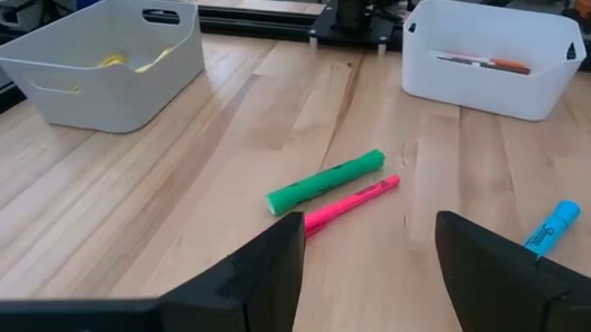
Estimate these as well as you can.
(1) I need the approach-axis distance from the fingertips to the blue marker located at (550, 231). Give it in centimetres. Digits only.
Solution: 15
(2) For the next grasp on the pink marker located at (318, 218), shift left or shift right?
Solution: left
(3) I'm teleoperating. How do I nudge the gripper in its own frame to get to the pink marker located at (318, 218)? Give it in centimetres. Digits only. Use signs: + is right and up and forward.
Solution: -3, -9, 17
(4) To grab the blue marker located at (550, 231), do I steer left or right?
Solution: right
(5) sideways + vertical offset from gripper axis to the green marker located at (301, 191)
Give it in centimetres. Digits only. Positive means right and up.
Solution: -4, -7
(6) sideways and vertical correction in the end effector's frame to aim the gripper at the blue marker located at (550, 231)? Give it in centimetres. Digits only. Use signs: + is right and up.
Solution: 15, -9
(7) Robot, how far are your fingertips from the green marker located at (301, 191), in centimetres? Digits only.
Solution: 21
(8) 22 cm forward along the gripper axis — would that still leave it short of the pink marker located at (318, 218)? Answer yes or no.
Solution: No
